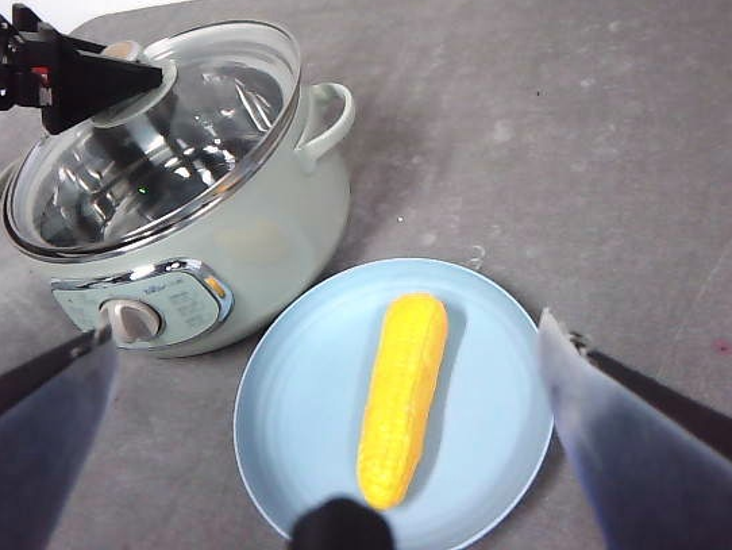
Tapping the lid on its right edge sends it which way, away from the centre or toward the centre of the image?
away from the centre

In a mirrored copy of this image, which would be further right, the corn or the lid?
the lid

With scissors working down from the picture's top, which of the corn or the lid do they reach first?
the lid

